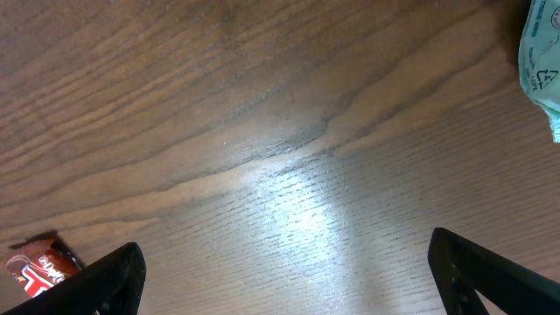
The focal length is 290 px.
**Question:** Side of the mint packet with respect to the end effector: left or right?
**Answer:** right

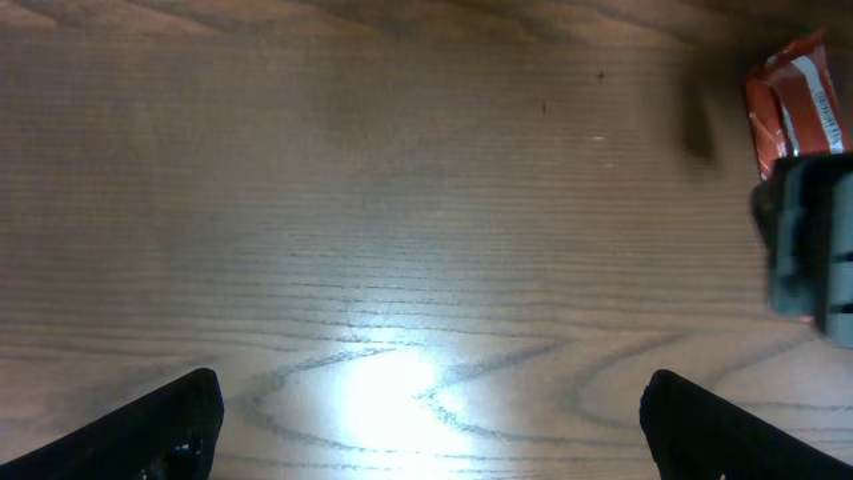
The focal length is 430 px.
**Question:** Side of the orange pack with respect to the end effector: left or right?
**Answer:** right

